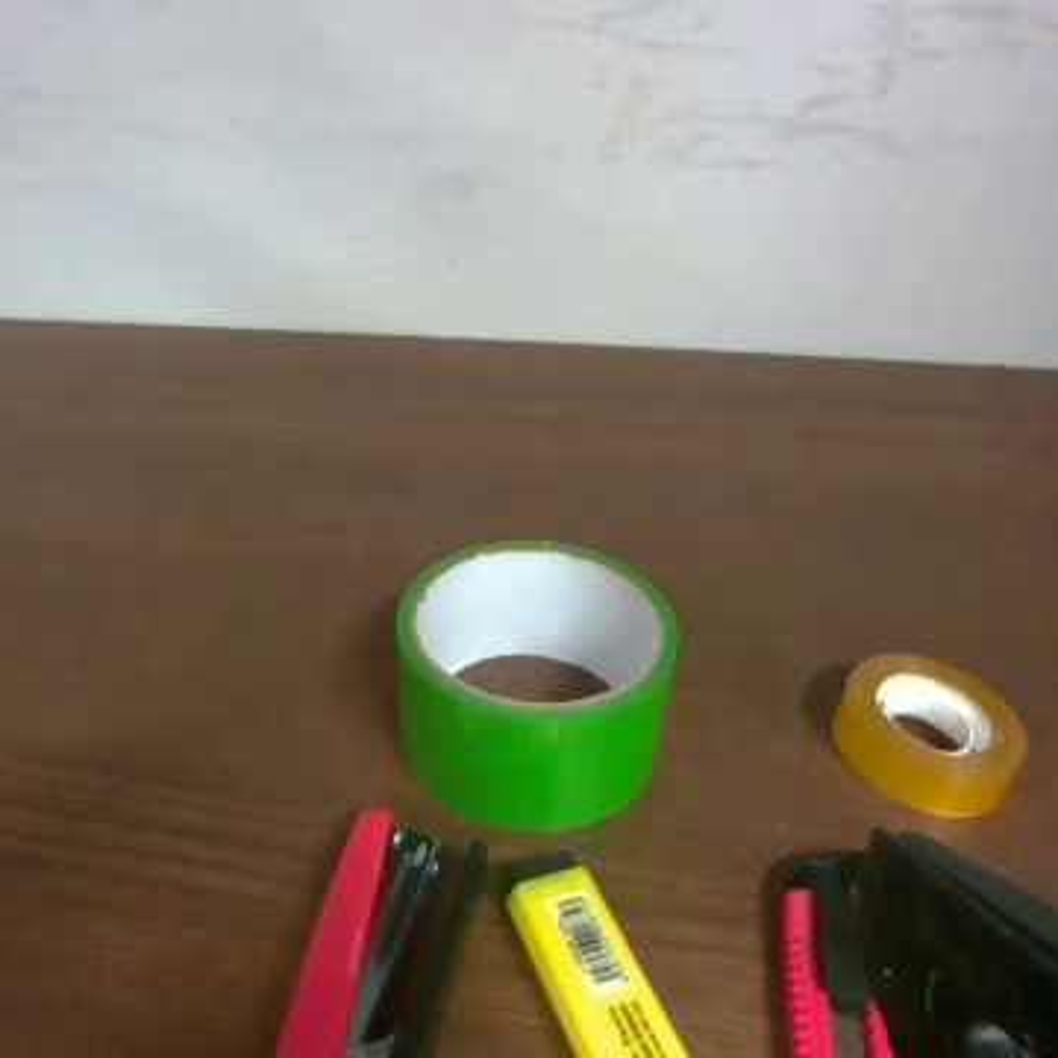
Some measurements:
Rotate this picture by 180°. Which side is the green-edged tape roll at (539, 765) on relative to the yellow tape roll at (930, 733), right or left?
A: right B: left
A

To widen the gap between the green-edged tape roll at (539, 765) and the yellow tape roll at (930, 733) by moving only the green-edged tape roll at (539, 765), should it be shoved right or left in the image?
A: left B: right
A

